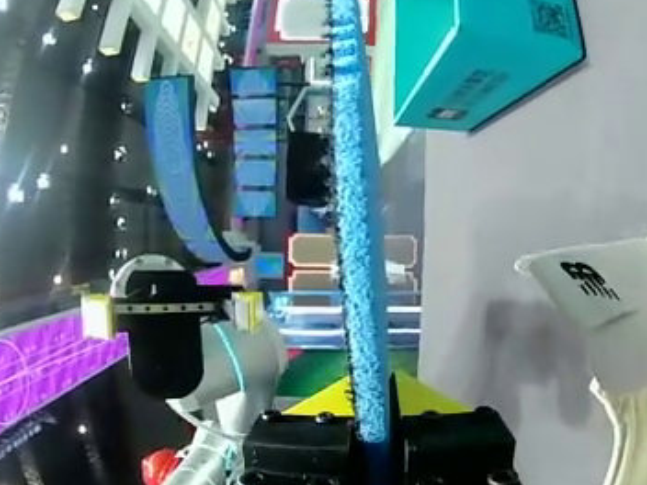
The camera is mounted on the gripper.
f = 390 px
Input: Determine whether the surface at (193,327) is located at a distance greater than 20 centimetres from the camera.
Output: Yep.
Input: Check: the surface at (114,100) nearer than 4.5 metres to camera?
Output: Nope.
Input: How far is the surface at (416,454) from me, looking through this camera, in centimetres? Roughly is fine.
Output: About 7 centimetres.
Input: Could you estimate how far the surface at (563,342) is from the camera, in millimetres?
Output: About 346 millimetres.
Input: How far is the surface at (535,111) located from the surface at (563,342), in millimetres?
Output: About 276 millimetres.
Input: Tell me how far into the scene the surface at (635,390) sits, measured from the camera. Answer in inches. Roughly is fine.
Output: About 4 inches.
